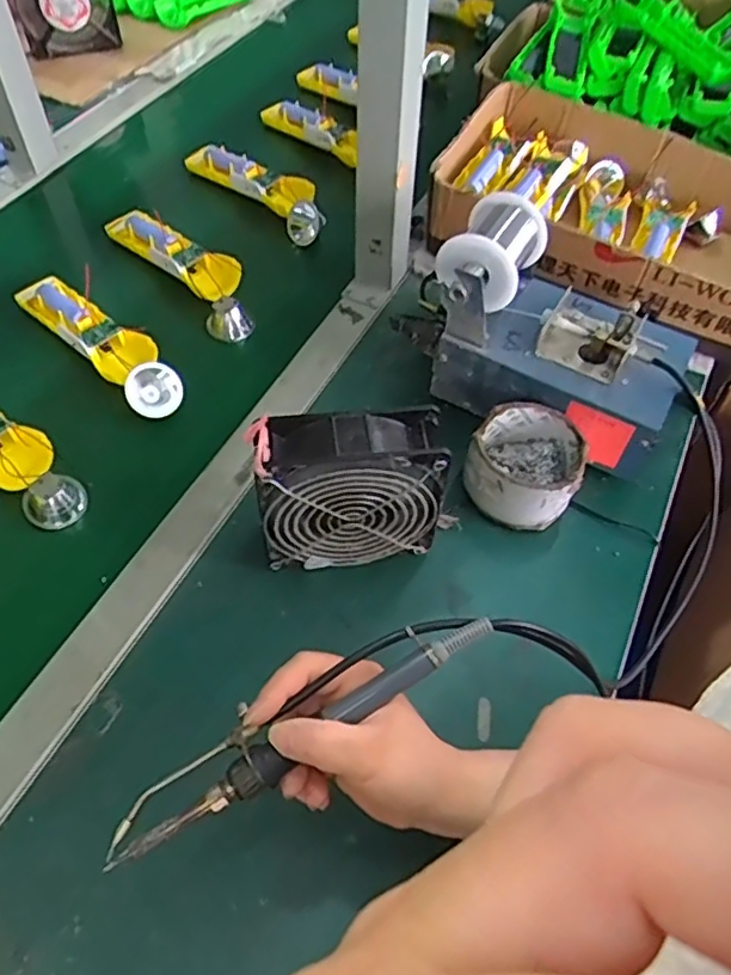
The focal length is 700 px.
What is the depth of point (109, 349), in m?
0.599
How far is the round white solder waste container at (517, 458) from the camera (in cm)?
54.3
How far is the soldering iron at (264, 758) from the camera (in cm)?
35.1
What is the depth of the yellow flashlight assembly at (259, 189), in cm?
77.1
